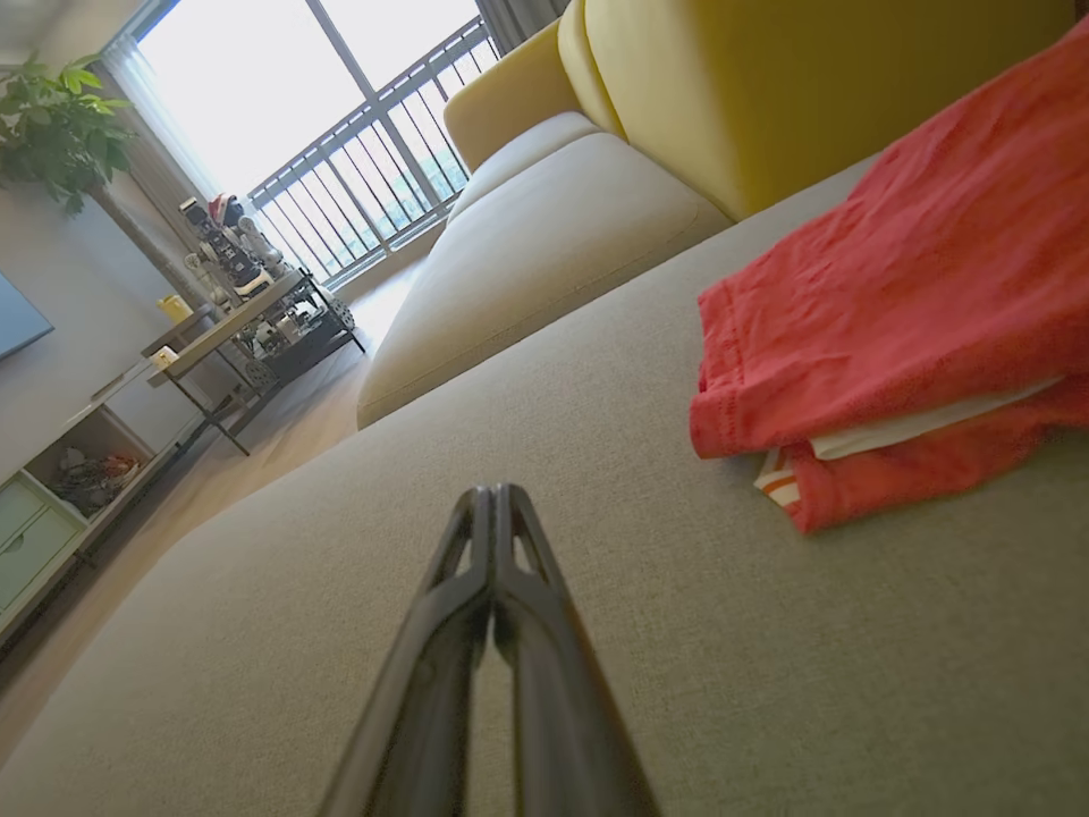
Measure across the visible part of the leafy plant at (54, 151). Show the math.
Real size ≈ 63.7 cm
Opposite edges: (53, 72), (55, 201)
Apparent size = √((55 − 53)² + (201 − 72)²) = 129 px
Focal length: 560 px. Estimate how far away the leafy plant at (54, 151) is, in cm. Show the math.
Distance from the camera = focal length × real size ÷ apparent size = 560 × 63.7 ÷ 129 = 276.5 cm
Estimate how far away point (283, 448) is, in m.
2.157
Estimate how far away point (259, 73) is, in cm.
356.9
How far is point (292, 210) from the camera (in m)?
4.004
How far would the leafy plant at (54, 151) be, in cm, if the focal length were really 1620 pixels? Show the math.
Distance from the camera = focal length × real size ÷ apparent size = 1620 × 63.7 ÷ 129 = 800.0 cm
